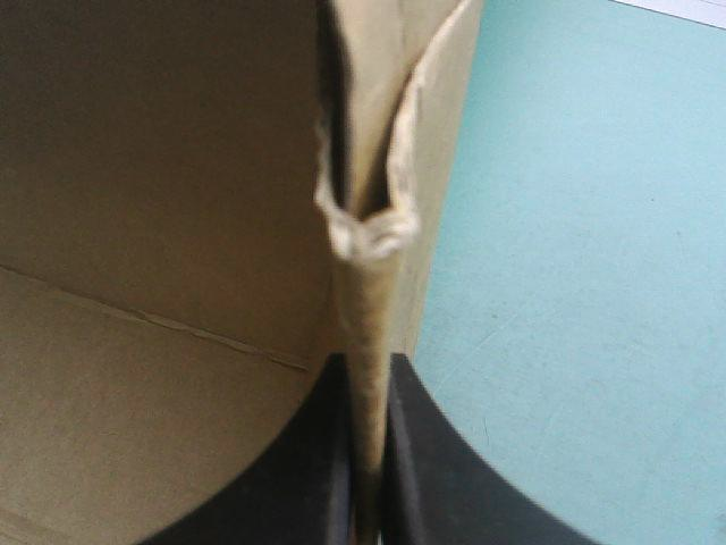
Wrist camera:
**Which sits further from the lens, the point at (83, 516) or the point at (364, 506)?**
The point at (83, 516) lies farther out.

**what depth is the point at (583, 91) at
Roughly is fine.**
The camera is 38 cm from the point at (583, 91).

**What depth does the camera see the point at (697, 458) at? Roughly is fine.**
Its depth is about 24 cm.

